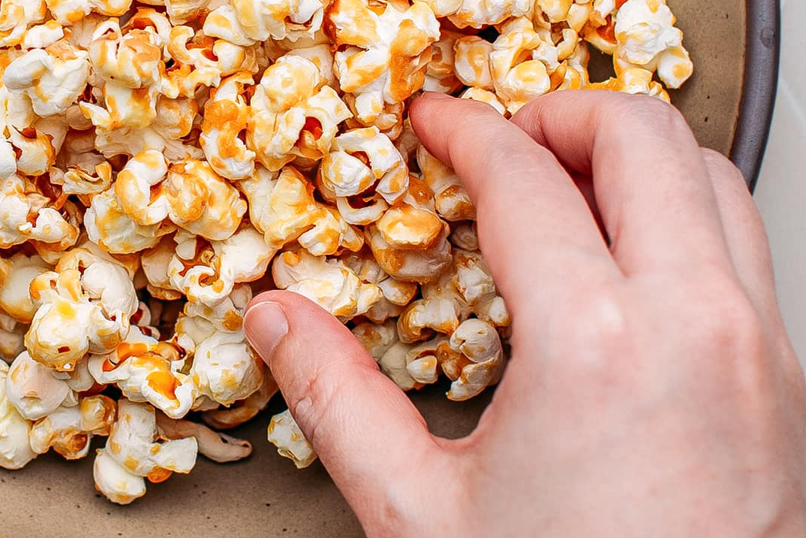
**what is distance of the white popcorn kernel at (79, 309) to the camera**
About 377mm

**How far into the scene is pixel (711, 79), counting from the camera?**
About 393mm

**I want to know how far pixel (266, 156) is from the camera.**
About 372mm

